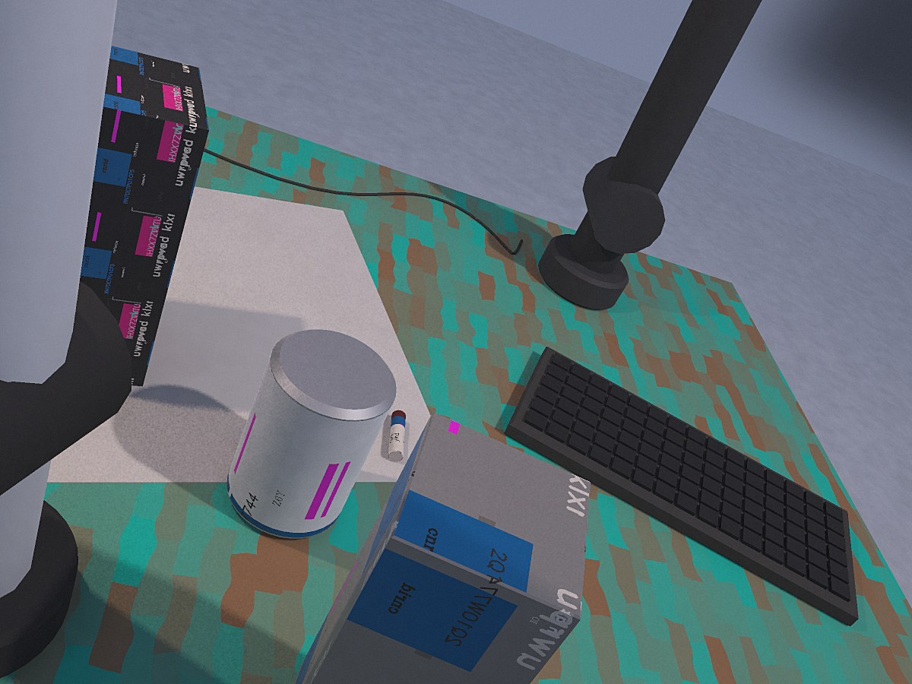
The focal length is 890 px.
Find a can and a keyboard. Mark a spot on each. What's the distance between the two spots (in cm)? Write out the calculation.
Can: at (309, 432), depth ≈ 48.1 cm
Keyboard: at (689, 482), depth ≈ 71.4 cm
Difference across the image ≈ 27.4 cm
Depth difference = 71.4 - 48.1 = 23.3 cm
Total distance = √(difference across the image² + depth difference²) = √(27.4² + 23.3²) = 36.0 cm
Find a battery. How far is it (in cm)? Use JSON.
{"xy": [397, 436], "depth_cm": 63.0}
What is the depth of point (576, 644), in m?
0.562
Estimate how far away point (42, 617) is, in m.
0.407
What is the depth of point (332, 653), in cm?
34.5
